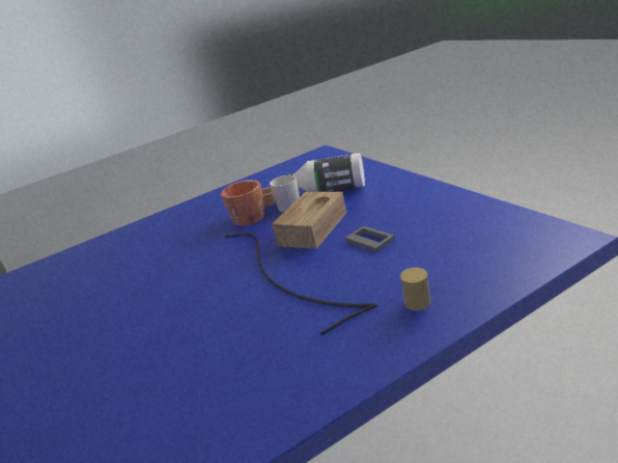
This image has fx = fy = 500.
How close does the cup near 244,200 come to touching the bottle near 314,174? around 2.4 inches
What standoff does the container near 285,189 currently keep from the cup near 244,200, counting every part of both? around 0.7 inches
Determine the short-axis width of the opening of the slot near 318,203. around 1.2 inches
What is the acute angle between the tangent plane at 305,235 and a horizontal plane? around 90°
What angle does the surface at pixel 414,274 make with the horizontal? around 0°
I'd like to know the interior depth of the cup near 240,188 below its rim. around 2.4 inches
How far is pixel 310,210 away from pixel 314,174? around 4.8 inches
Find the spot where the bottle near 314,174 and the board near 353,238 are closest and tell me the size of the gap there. around 6.0 inches
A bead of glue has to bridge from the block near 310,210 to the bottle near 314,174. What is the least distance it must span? around 2.2 inches
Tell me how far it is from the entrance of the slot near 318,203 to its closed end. around 0.4 inches
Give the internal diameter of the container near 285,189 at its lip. around 1.9 inches
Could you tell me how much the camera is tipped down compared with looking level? around 27°
